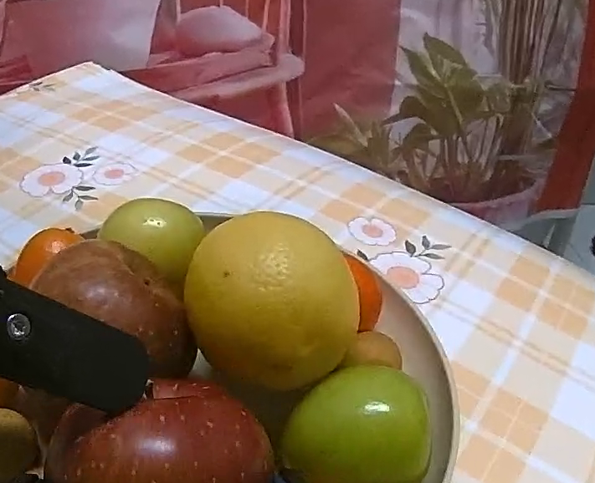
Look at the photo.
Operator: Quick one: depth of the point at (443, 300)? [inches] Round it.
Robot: approximately 12 inches
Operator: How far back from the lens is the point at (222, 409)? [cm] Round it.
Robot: approximately 13 centimetres
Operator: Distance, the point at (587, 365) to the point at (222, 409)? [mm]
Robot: approximately 210 millimetres
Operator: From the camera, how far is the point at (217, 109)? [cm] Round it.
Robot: approximately 64 centimetres
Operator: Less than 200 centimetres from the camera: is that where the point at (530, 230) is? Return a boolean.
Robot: true
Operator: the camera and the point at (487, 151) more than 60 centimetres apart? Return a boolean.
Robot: true
